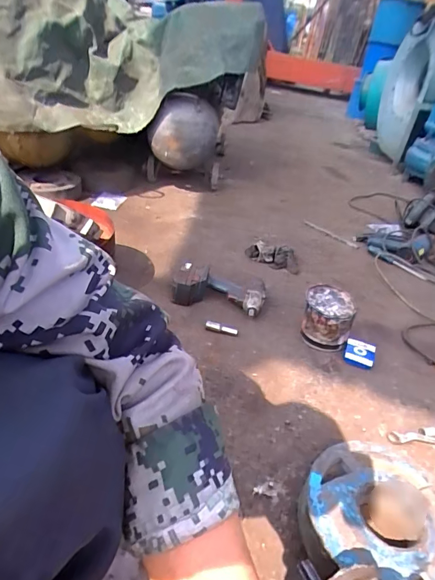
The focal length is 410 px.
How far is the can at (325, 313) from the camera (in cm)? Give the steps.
Edge pixels: (325, 284), (325, 349)
Actual span across the line of sight ≈ 16.1 cm
Apparent span = 349 − 284 = 65 px
Depth = focal length × actual span ÷ apparent span = 410 × 16.1 ÷ 65 = 101.6 cm
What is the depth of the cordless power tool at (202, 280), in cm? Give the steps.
Edge pixels: (172, 281), (265, 297)
Actual span across the line of sight ≈ 25.1 cm
Apparent span = √((265 − 172)² + (297 − 281)²) = 94 px
Depth = focal length × actual span ÷ apparent span = 410 × 25.1 ÷ 94 = 109.5 cm
